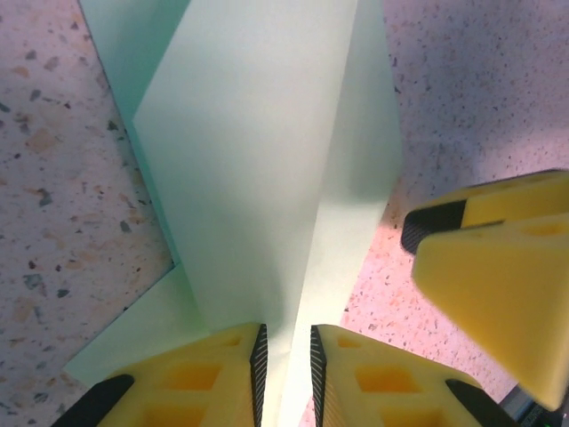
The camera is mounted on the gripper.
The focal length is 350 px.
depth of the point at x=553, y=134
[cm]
24.2 centimeters
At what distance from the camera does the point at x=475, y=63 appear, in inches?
6.4 inches
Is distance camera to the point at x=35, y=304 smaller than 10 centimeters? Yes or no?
yes
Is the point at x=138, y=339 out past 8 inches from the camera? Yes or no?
no
